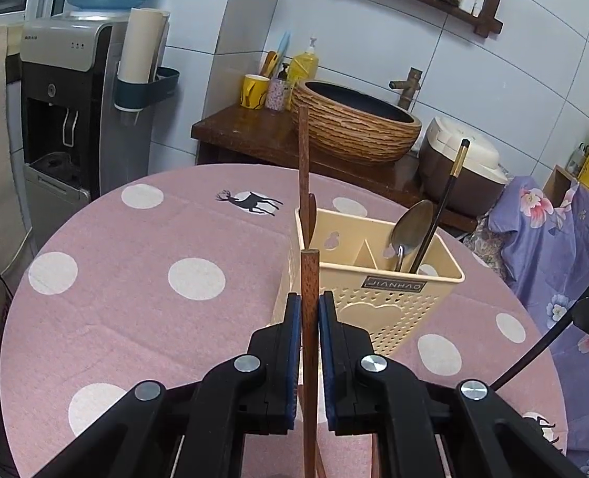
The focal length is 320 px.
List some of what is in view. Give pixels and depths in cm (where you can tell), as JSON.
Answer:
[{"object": "brown wooden chopstick", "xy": [310, 287]}, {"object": "spoon", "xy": [409, 229], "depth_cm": 27.8}]

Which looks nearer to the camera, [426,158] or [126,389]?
[126,389]

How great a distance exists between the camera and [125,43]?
1.705 ft

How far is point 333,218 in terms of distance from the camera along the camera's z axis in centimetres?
27.1

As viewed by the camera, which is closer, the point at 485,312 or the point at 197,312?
the point at 197,312

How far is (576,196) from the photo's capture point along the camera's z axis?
83.0 cm

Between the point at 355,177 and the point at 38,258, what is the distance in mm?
661

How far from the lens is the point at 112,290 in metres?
0.318

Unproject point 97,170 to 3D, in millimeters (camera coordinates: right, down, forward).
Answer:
(-490, -159, 677)

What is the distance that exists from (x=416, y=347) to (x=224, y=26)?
824 mm

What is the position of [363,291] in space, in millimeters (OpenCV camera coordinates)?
(50, 39, 233)

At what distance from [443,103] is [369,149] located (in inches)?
19.86

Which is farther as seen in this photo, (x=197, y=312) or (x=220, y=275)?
(x=220, y=275)

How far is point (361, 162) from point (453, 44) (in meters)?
0.616

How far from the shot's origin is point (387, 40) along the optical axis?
0.926 meters

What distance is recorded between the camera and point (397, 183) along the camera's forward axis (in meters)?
0.782

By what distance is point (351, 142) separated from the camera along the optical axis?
747 millimetres

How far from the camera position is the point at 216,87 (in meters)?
0.812
